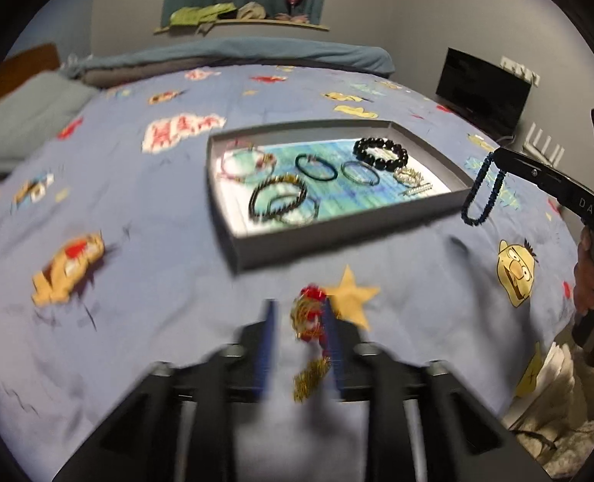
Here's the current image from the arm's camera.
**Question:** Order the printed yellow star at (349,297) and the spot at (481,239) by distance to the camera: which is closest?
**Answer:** the printed yellow star at (349,297)

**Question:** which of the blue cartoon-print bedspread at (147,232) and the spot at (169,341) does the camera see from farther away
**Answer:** the blue cartoon-print bedspread at (147,232)

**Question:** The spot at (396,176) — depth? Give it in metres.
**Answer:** around 0.278 metres

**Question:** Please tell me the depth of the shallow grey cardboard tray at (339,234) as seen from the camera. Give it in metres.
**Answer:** around 0.183 metres

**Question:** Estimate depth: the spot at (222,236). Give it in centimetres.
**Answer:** around 19.2 centimetres

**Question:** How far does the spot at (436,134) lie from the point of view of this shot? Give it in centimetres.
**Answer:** around 45.2 centimetres

